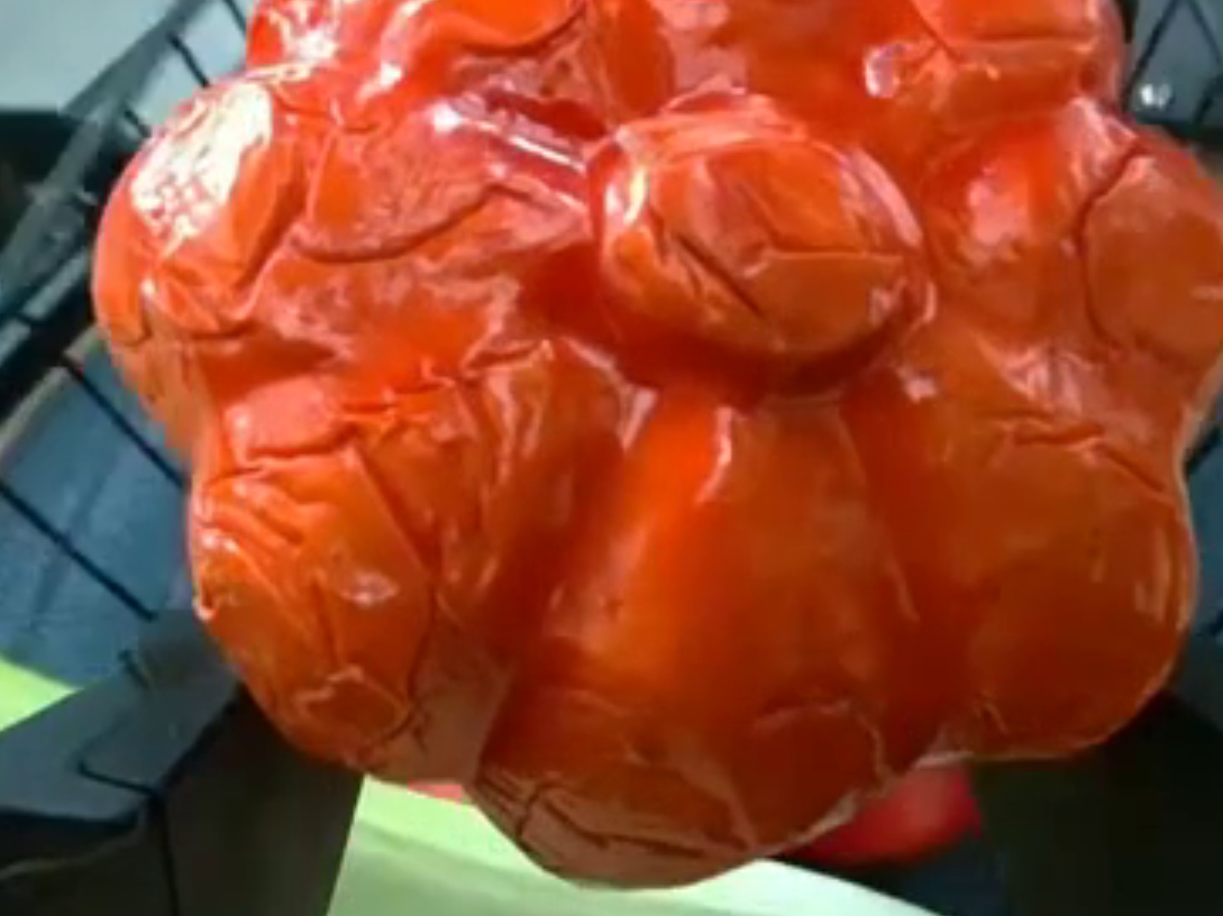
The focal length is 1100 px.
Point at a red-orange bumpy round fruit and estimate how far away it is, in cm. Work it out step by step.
Location: (668, 351)
Opposite edges: (200, 610), (1119, 116)
Span in pixels = sqrt((1119 - 200)^2 + (610 - 116)^2) = 1043 px
True span: about 7.0 cm
Distance = focal length * true span / span in pixels = 1100 * 7.0 / 1043 = 7.4 cm
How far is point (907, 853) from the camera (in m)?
0.231
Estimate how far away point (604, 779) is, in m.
0.069
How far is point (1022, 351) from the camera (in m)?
0.069
